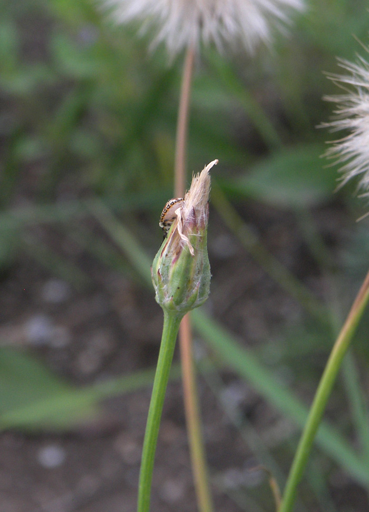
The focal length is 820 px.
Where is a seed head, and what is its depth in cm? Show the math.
Location: (186, 252)
Endpoints: (173, 311), (210, 162)
Apparent size = sqrt((210 - 173)^2 + (311 - 162)^2) = 154 px
Real size: about 2.4 cm
Depth = focal length * real size / apparent size = 820 * 2.4 / 154 = 12.8 cm
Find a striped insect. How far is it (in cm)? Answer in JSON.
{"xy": [170, 214], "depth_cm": 13.5}
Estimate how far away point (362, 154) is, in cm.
15.0
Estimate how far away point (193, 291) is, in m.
0.13
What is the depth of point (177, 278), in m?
0.13
